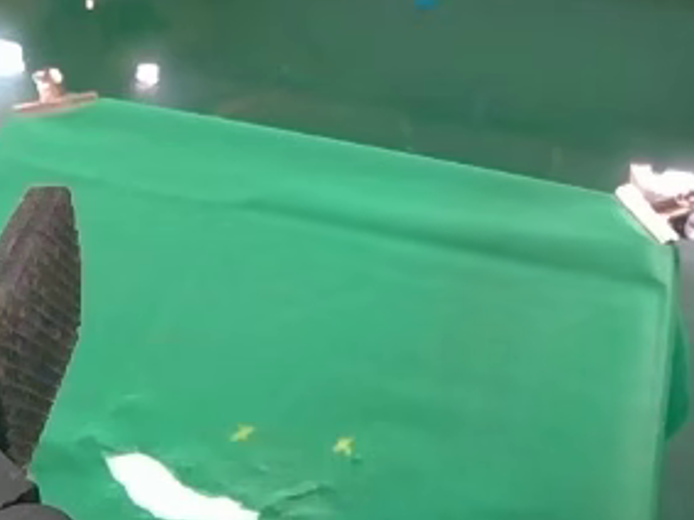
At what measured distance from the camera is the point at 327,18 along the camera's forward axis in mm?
2855

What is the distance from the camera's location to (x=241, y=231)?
2.733 ft

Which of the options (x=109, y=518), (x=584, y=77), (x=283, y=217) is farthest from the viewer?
(x=584, y=77)

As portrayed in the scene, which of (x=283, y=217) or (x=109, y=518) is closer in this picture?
(x=109, y=518)

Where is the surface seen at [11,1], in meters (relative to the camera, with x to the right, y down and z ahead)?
(-0.941, -0.728, 2.943)

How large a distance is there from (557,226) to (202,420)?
1.099 feet

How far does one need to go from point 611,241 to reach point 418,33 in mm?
2037

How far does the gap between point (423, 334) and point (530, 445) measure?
116 millimetres

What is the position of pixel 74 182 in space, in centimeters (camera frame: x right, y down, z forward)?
(-22.4, -6.5, 87.9)

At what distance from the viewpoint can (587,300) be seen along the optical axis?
78.3cm

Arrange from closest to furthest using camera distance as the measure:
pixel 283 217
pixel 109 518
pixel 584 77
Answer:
1. pixel 109 518
2. pixel 283 217
3. pixel 584 77

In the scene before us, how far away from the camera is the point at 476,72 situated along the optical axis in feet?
8.652

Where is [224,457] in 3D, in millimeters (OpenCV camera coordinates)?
(-74, 118, 660)

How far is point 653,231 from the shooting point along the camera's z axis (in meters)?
0.851

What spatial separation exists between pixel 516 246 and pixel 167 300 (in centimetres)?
27.0

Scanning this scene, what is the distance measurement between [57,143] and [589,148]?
1666 millimetres

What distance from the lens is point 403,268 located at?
807 mm

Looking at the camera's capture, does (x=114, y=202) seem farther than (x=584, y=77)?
No

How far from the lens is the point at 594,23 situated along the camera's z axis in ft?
9.376

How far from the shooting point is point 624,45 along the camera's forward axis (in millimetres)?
2757

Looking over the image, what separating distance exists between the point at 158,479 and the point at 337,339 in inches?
6.39

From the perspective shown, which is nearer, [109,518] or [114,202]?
[109,518]

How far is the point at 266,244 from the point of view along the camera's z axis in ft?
2.701
